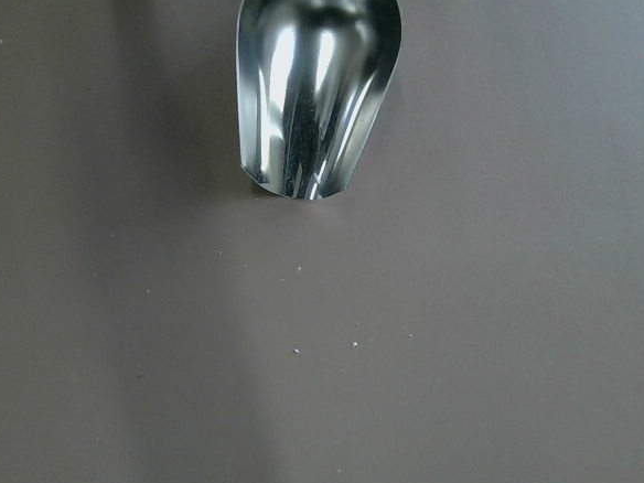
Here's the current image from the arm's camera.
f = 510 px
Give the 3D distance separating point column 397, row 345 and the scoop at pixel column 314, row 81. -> 18.1 cm
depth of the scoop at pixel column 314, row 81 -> 31.3 cm
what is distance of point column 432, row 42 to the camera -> 33.5 cm
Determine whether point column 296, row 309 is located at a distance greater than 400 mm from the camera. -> Nope
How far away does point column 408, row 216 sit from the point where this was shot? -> 34.0 cm
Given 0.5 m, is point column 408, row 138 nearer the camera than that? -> Yep
